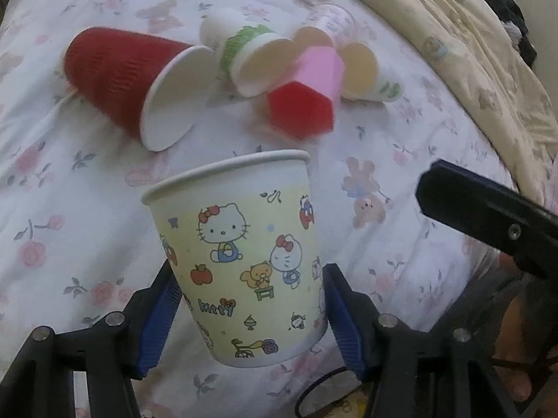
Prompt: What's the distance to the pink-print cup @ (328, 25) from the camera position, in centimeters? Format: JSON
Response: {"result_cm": 25.7}

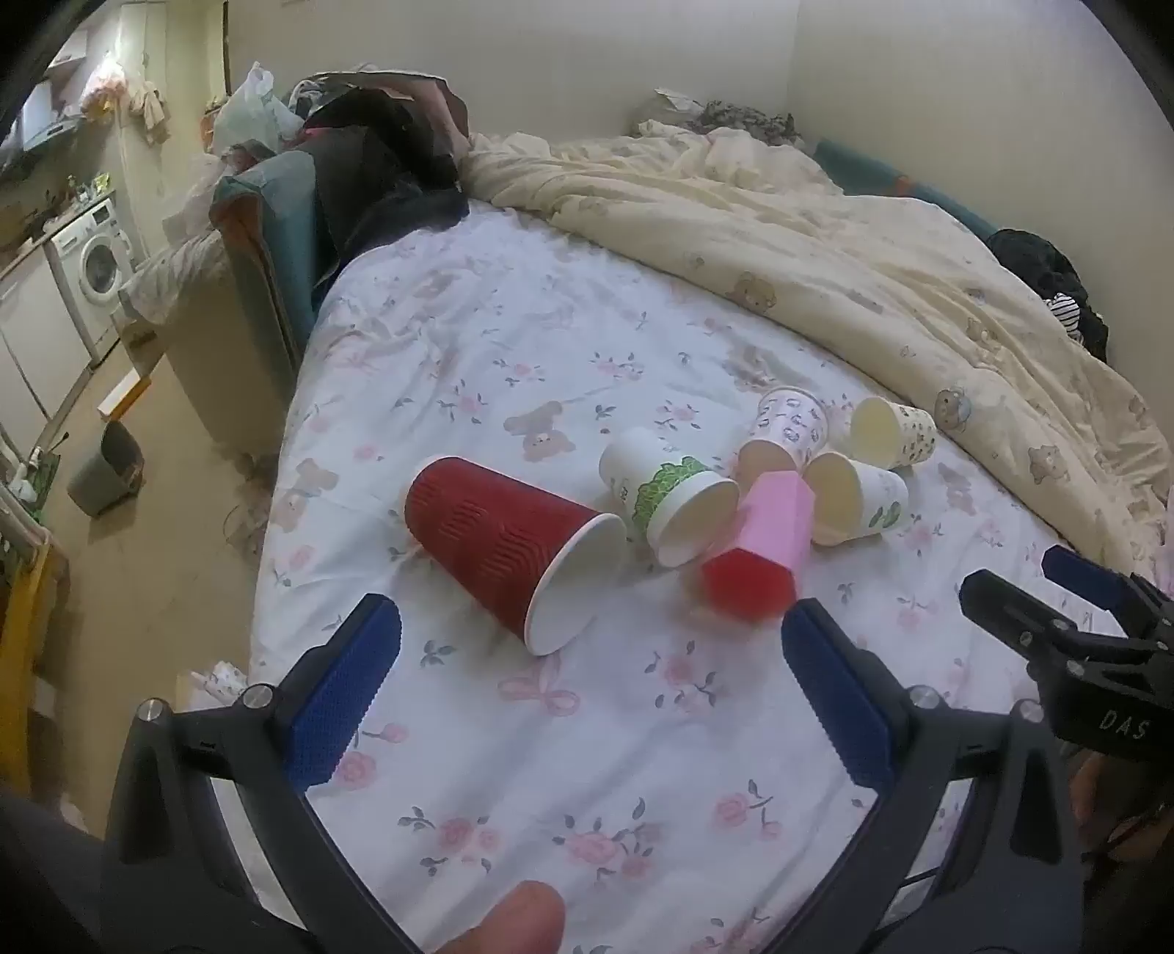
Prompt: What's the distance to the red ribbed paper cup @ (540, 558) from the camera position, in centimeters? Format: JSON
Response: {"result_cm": 20.9}

